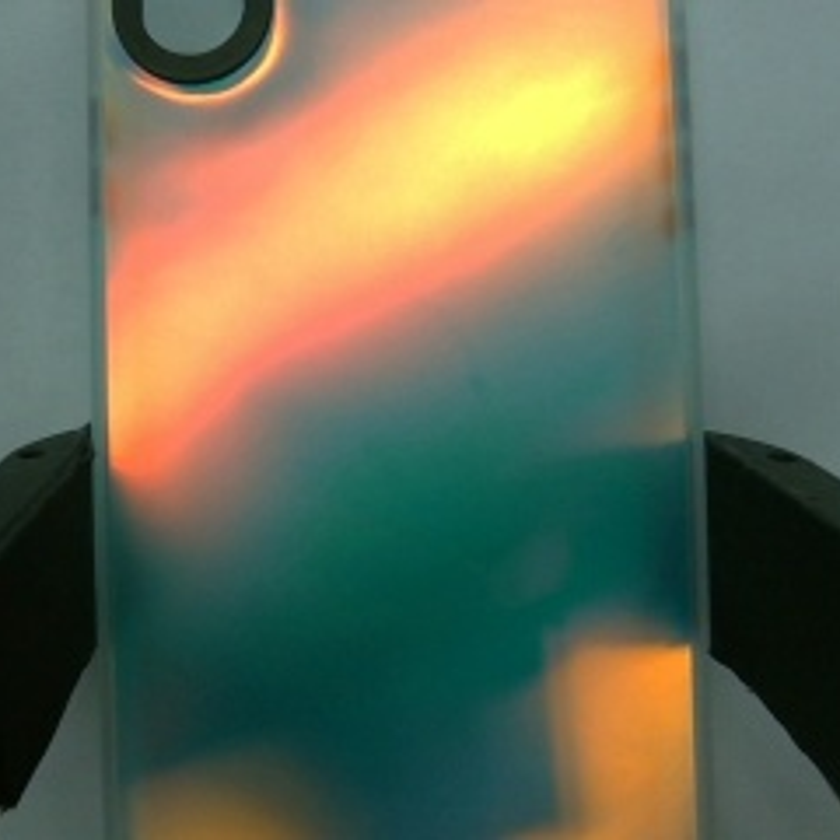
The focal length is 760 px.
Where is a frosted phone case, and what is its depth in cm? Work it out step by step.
Location: (397, 306)
Edges: (106, 420), (694, 420)
Apparent size = 694 - 106 = 588 px
Physical size ≈ 6.7 cm
Distance = focal length * physical size / apparent size = 760 * 6.7 / 588 = 8.7 cm
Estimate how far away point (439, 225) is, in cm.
8.6
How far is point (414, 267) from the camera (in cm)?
8.6
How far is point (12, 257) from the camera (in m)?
0.086
